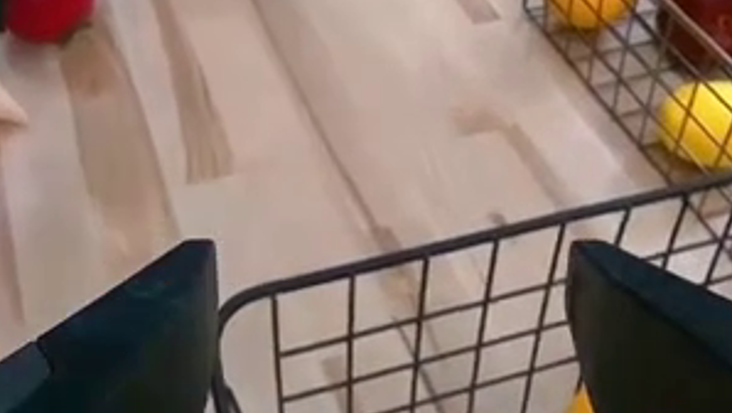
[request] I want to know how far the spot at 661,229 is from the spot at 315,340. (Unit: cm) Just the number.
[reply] 21.2
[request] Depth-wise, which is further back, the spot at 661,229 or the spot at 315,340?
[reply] spot at 661,229
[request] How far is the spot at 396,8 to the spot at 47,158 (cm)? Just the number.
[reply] 26.4
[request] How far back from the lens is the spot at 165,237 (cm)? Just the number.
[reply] 43.6
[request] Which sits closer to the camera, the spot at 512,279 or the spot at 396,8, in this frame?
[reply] spot at 512,279
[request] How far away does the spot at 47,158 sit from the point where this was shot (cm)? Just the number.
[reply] 46.2
